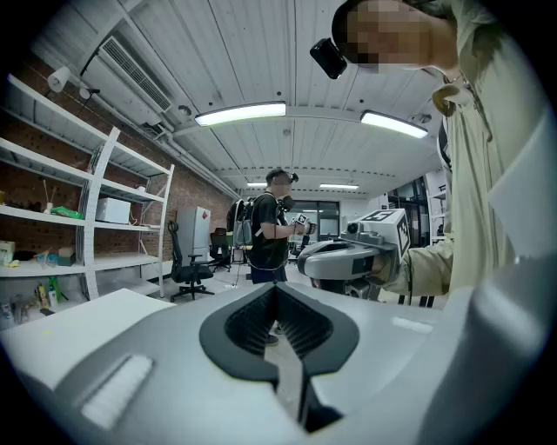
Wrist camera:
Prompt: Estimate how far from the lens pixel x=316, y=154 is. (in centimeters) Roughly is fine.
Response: 257 cm

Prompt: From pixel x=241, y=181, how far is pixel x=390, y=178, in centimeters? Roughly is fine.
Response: 452 cm

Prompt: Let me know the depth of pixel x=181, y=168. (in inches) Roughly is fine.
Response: 89 in

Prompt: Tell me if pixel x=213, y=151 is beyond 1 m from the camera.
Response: Yes

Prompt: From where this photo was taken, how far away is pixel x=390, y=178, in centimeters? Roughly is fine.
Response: 306 cm

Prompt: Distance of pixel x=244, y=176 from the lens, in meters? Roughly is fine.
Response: 3.45 m

